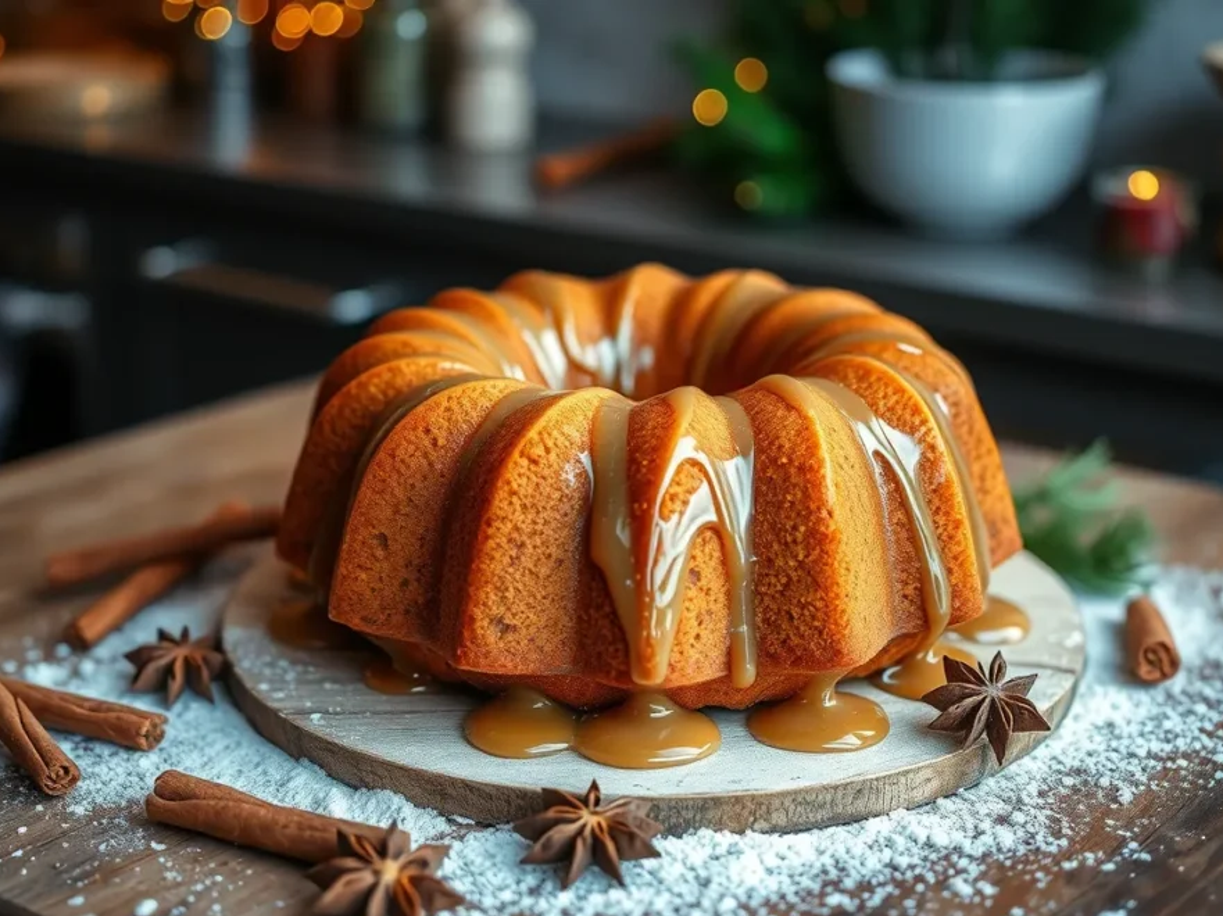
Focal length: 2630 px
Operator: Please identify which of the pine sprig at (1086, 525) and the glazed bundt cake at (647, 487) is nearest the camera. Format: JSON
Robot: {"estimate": "glazed bundt cake"}
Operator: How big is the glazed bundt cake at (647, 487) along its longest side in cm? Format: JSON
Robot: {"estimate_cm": 22.6}
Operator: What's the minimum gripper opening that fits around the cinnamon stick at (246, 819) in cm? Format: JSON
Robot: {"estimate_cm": 1.5}
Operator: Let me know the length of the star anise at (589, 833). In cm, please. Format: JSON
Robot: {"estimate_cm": 4.3}
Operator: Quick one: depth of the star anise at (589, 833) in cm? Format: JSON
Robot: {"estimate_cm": 76.9}
